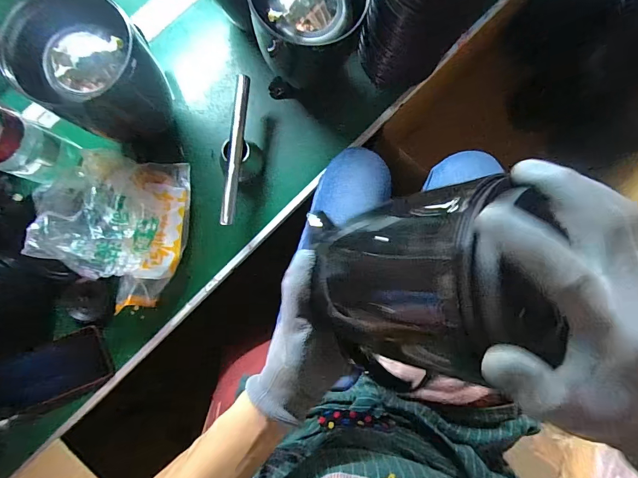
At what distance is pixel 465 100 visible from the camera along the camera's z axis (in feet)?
3.221

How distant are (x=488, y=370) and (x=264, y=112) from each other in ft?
1.604

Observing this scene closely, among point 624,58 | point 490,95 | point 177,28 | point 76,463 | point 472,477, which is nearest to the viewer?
point 472,477

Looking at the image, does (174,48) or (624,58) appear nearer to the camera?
(174,48)

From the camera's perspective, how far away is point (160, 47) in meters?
0.597

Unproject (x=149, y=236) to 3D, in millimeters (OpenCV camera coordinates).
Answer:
(-205, -3, 468)

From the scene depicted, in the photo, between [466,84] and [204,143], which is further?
[466,84]

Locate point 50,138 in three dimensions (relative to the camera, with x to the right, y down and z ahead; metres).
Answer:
(-0.336, -0.127, 0.489)

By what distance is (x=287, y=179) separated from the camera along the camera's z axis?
600 mm

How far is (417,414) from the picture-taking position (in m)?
0.458

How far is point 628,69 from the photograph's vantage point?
2.481 feet

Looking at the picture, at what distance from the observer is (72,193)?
0.497m

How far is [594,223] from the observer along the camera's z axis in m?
0.190

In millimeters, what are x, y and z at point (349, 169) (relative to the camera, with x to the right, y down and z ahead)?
(41, -91, 492)

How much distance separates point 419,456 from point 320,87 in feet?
1.683

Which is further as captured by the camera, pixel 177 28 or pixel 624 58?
pixel 624 58

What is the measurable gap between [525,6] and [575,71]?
0.608ft

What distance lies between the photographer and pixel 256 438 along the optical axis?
1.062 ft

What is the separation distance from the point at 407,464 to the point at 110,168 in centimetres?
48.3

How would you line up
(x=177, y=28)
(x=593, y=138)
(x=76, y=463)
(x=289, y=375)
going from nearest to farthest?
(x=289, y=375) → (x=76, y=463) → (x=177, y=28) → (x=593, y=138)

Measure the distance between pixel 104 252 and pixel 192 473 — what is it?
0.252 metres

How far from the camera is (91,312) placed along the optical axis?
0.551m

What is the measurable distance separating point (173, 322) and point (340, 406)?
0.838ft
